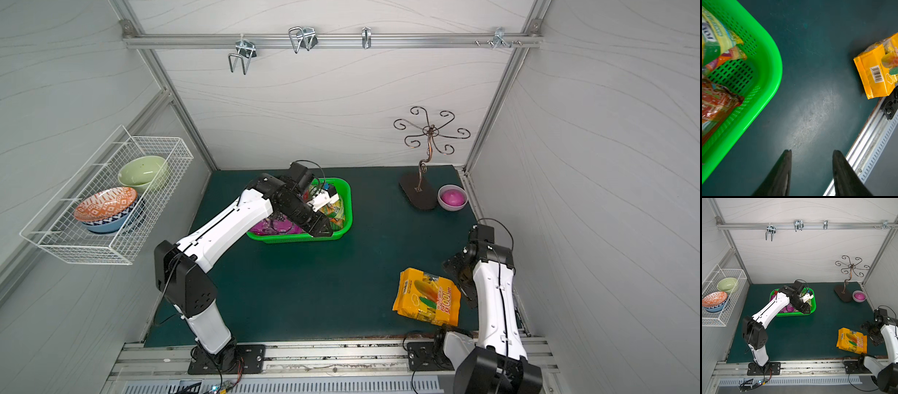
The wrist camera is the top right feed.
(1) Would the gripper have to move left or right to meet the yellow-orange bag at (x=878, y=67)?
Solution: Right.
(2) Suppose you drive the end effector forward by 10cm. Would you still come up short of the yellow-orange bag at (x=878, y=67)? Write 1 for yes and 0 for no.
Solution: 1
